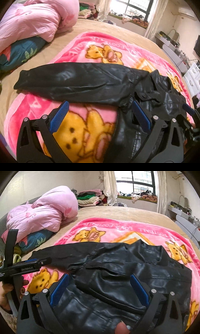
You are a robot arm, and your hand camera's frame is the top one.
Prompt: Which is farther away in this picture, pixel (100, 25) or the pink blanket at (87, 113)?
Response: pixel (100, 25)

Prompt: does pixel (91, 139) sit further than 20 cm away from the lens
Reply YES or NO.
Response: NO.

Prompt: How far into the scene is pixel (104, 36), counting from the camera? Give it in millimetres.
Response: 533

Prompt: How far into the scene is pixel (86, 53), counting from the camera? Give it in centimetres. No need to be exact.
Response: 36

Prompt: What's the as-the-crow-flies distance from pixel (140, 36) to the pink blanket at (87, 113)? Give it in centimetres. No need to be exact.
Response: 149

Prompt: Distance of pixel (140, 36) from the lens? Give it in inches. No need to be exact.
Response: 44

